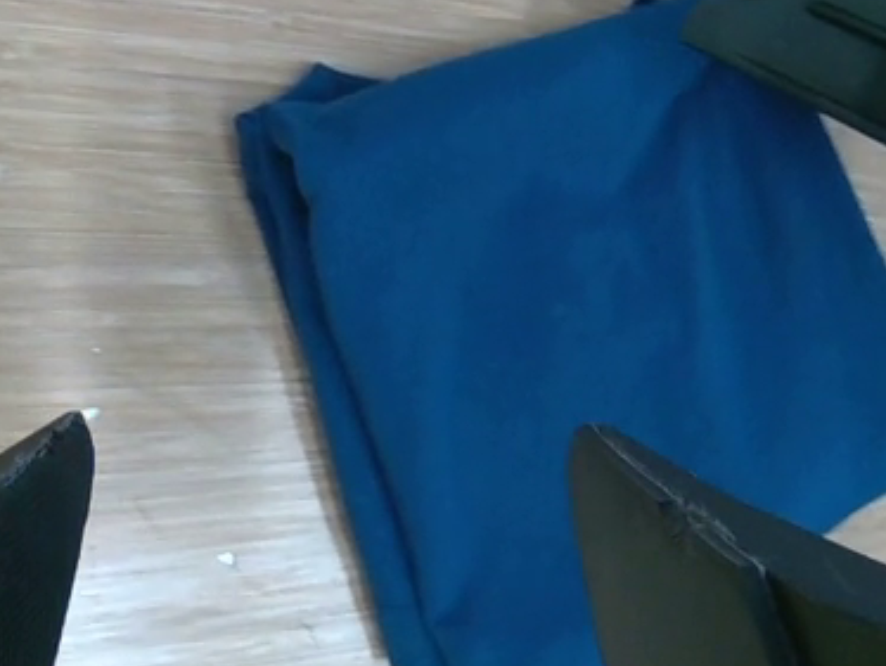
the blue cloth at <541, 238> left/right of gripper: right
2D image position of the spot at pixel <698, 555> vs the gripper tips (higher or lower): lower
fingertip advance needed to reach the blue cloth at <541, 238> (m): 0.12
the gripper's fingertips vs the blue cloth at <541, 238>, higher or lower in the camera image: lower
